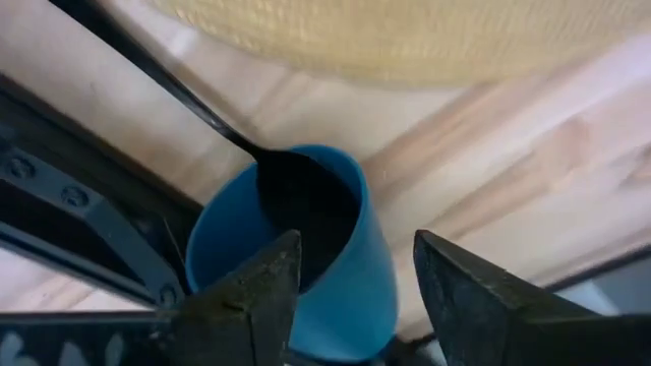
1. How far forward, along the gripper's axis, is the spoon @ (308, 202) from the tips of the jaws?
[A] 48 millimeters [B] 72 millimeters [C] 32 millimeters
[A]
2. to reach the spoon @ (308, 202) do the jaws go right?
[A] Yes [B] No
[B]
